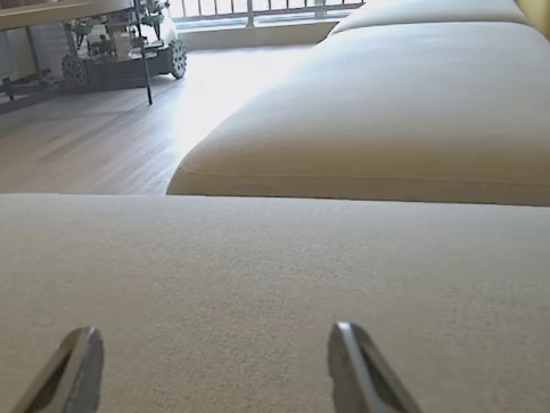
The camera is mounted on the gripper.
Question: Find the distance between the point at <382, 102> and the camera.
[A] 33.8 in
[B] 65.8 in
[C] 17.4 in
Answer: [A]

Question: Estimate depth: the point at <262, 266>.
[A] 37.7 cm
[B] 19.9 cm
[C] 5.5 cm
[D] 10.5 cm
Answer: [A]

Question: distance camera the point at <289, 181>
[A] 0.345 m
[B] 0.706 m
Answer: [B]

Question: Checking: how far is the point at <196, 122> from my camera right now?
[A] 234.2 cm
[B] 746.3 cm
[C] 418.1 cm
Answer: [A]

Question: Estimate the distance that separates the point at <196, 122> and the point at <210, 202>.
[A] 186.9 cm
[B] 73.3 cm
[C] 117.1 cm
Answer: [A]

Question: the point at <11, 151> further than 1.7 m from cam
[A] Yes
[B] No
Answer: [A]

